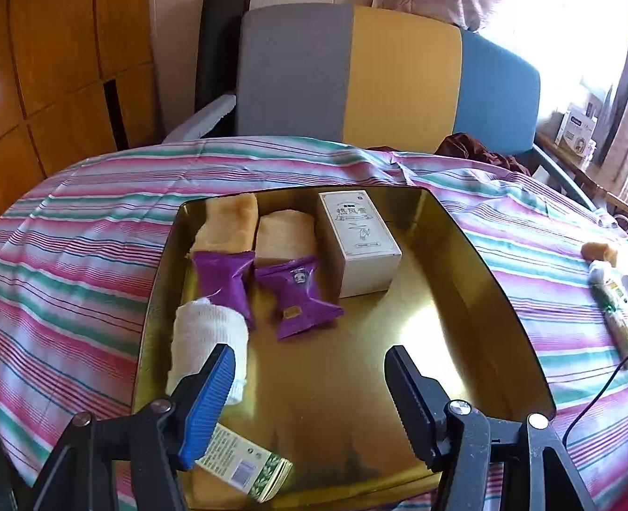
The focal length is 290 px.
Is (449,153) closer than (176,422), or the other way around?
(176,422)

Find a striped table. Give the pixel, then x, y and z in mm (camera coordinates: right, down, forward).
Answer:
(77, 244), at (-325, -21, 298)

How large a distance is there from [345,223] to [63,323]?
312 mm

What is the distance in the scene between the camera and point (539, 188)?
459 mm

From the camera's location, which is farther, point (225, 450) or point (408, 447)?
point (408, 447)

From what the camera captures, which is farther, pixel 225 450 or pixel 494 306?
pixel 494 306

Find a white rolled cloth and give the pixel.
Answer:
[208,343]

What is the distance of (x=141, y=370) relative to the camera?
0.479ft

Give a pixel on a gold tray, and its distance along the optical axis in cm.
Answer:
(474,301), 23.9 cm

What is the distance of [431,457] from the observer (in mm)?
59

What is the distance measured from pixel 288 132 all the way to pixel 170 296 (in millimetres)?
838

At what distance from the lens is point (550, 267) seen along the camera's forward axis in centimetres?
31.8

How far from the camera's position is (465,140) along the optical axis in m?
0.641

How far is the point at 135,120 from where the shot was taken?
93.1 centimetres

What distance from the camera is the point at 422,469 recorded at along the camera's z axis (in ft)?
0.489

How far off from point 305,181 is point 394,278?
0.200 meters

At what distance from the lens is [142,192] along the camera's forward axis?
382 millimetres

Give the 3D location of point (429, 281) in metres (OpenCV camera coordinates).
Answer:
(0.118, 0.025, 0.278)

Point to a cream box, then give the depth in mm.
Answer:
[359,242], 239 mm

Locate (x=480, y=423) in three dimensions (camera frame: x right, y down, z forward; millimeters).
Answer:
(48, 47, 61)

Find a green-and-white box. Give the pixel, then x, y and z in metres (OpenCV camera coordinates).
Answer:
(241,462), at (-0.040, 0.114, 0.125)

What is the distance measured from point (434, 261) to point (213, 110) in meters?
0.748
